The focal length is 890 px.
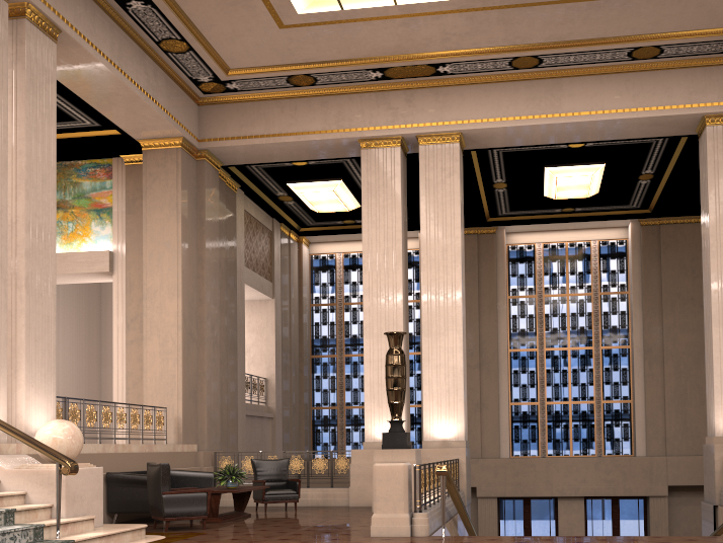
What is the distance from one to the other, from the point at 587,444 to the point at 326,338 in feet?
23.4

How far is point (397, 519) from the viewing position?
953 centimetres

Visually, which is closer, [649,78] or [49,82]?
[49,82]

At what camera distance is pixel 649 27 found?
557 inches

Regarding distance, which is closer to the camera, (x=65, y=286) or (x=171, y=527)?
(x=171, y=527)

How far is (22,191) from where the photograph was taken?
11046 millimetres

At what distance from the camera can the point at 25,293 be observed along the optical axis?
10.8 meters

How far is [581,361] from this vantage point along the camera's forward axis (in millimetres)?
21772

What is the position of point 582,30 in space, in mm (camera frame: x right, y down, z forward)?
(3397, -3636, 14266)

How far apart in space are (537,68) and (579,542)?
9.11 meters

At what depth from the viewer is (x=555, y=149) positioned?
1708cm

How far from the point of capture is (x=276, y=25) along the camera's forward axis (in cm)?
1414

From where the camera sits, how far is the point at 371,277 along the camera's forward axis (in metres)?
15.6

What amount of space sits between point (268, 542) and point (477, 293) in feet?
44.5

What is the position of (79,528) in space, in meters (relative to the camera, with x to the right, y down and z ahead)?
(-2.91, 2.63, 9.03)

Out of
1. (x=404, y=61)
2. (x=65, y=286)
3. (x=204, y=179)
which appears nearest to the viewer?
(x=404, y=61)

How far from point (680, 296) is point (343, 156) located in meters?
9.23

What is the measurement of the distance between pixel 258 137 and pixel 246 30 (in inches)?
93.2

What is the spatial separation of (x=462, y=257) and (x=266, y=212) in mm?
6570

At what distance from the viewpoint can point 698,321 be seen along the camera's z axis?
68.2 feet

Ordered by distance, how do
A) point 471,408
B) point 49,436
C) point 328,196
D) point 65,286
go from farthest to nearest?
point 65,286
point 471,408
point 328,196
point 49,436

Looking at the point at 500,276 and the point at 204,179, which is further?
the point at 500,276

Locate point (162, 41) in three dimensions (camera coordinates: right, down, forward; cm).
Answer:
(-302, -345, 1445)
